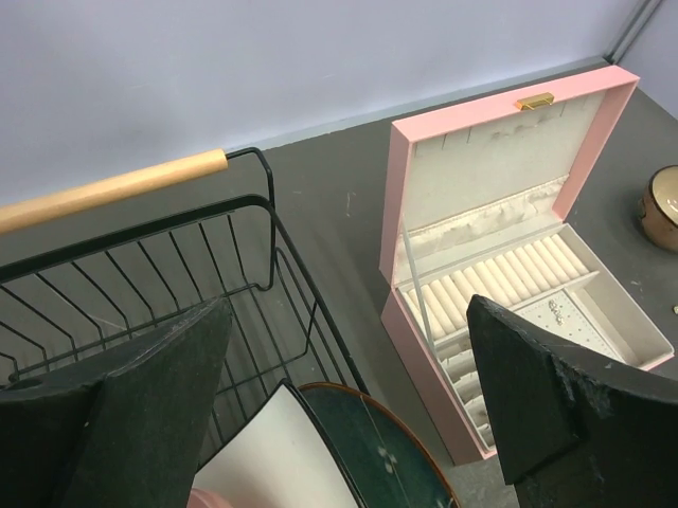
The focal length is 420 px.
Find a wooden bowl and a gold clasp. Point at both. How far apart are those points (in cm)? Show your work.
Wooden bowl: at (660, 198), depth: about 56.9 cm
Gold clasp: at (545, 100), depth: about 31.8 cm
Offset across the image: about 28.7 cm
Depth offset = 56.9 - 31.8 = 25.1 cm
Straight-line distance = sqrt(offset across the image^2 + depth offset^2) = sqrt(28.7^2 + 25.1^2) = 38.1 cm
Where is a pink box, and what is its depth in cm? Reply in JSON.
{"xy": [488, 171], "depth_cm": 38.6}
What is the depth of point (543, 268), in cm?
45.6
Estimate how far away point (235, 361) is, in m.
0.437
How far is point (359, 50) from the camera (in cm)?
58.5
